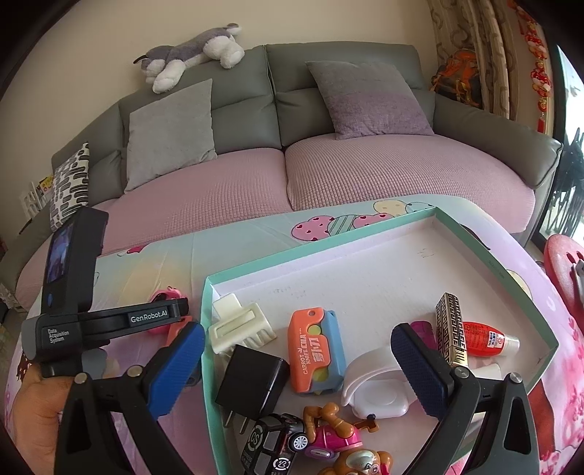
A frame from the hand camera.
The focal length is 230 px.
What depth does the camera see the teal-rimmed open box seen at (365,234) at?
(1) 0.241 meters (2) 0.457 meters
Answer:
1
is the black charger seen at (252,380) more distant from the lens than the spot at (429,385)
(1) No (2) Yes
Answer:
2
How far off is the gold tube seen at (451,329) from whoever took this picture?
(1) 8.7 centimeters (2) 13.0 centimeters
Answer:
2
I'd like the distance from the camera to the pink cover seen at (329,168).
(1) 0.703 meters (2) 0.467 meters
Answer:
2
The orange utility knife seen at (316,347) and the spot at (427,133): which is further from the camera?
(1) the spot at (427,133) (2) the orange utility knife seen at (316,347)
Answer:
1
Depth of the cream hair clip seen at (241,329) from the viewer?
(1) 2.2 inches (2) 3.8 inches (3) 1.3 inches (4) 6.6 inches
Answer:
4
